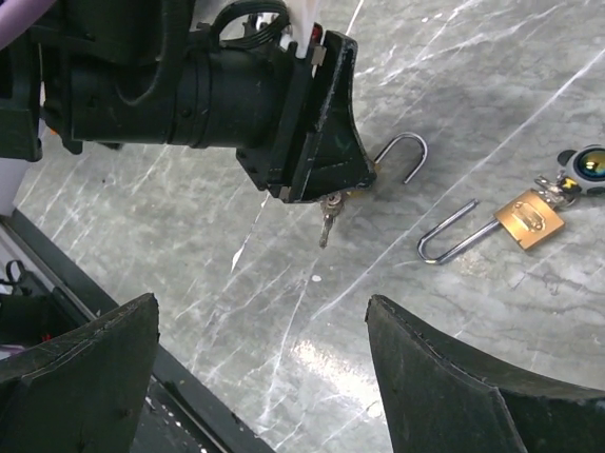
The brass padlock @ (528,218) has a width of 2.7 cm.
